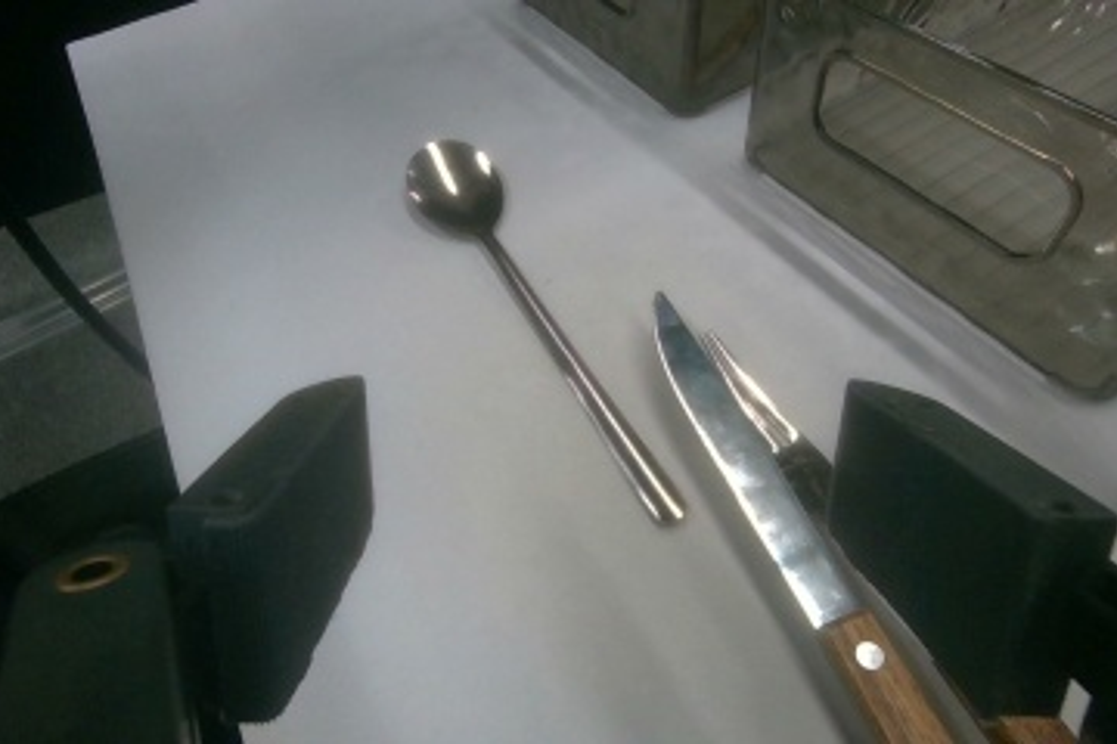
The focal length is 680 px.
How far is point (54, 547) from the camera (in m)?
0.297
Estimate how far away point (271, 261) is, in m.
0.269
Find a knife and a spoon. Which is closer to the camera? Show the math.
Knife: at (867, 658), depth ≈ 14.9 cm
Spoon: at (454, 187), depth ≈ 26.8 cm
Depths: 14.9 < 26.8
Answer: knife
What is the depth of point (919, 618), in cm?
8.2
